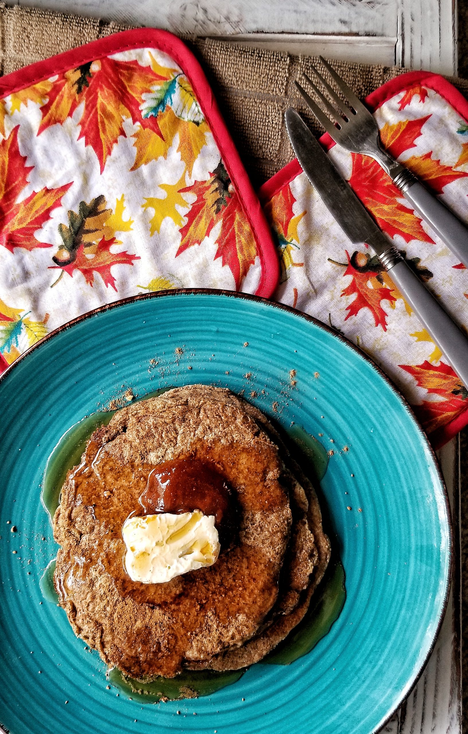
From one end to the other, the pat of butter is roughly 4.6 cm.
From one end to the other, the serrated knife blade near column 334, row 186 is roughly 10.1 cm.
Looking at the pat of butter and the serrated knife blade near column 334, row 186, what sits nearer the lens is the pat of butter.
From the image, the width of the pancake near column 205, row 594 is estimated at 14.5 cm.
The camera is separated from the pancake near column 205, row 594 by 34.3 cm.
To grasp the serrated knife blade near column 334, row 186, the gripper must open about 1.7 cm.
